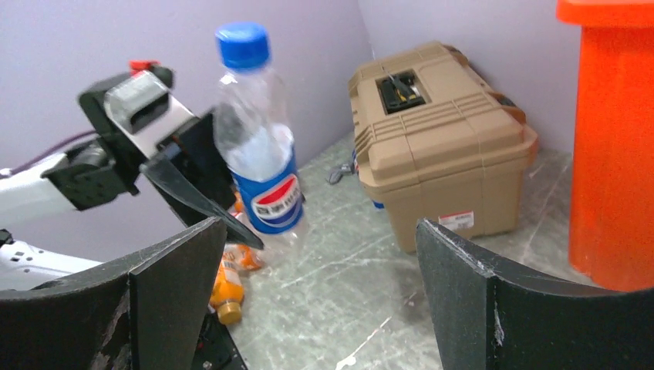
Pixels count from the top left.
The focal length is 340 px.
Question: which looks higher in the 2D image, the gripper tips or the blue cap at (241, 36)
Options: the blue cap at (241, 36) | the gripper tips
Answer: the blue cap at (241, 36)

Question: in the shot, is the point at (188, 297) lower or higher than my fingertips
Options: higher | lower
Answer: lower

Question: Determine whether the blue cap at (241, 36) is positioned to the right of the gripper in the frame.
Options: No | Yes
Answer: No

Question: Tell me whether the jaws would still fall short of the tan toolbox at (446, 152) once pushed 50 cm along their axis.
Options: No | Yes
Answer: No

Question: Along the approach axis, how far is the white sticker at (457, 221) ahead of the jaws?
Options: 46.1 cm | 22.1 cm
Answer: 22.1 cm

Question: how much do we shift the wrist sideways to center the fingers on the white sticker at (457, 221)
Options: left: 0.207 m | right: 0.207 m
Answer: right: 0.207 m

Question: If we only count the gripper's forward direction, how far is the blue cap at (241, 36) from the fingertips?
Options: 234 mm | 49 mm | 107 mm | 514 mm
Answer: 107 mm

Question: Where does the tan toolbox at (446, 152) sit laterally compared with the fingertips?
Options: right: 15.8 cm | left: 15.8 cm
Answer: right: 15.8 cm

